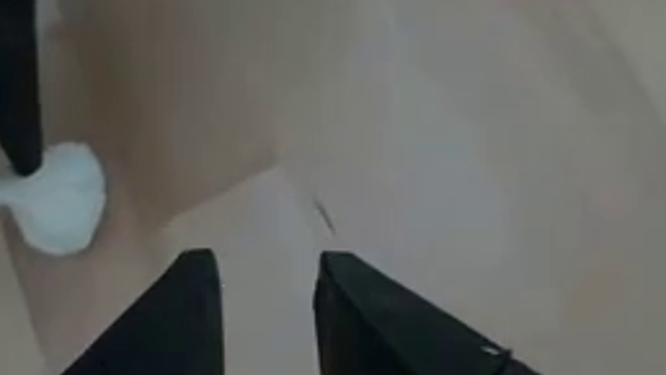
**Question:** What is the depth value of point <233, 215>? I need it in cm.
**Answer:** 24.3

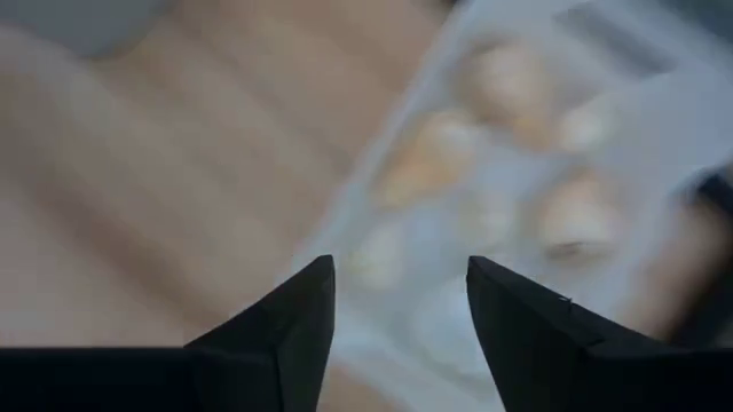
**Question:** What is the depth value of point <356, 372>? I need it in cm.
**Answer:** 22.6

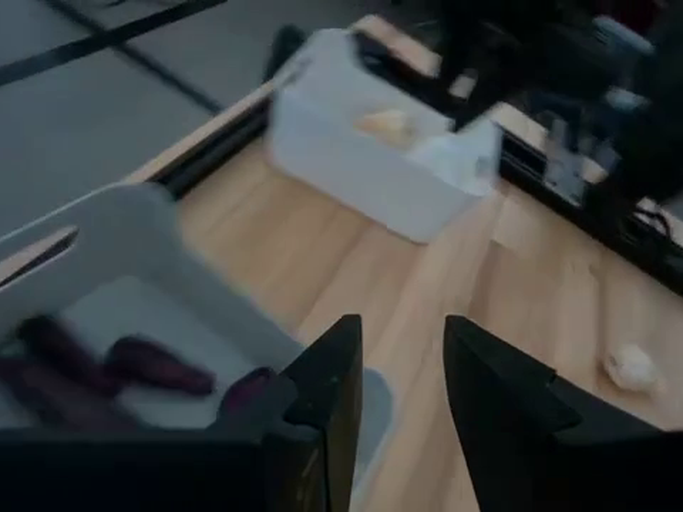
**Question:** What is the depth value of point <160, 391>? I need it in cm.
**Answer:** 26.5

